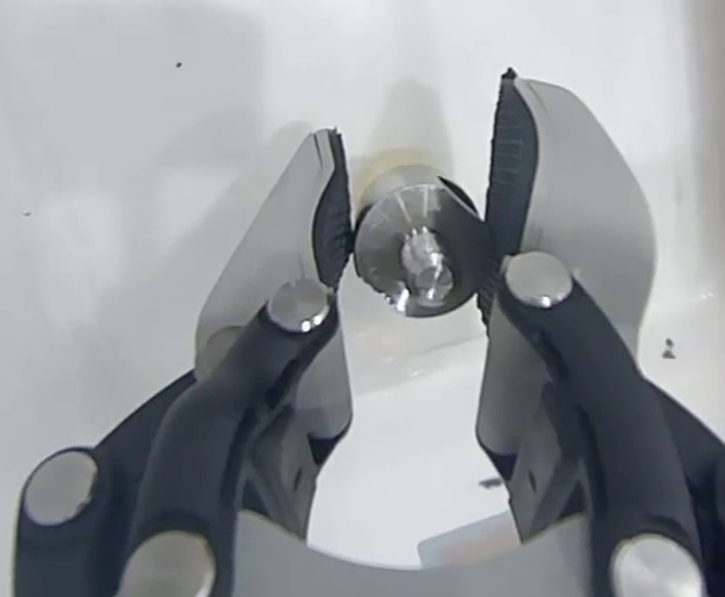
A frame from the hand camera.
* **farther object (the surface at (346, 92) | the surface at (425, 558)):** the surface at (425, 558)
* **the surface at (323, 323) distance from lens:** 3.6 inches
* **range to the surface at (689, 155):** 6.4 inches
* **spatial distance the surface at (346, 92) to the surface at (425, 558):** 5.4 inches
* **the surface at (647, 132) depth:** 6.2 inches
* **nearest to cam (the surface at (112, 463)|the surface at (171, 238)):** the surface at (112, 463)
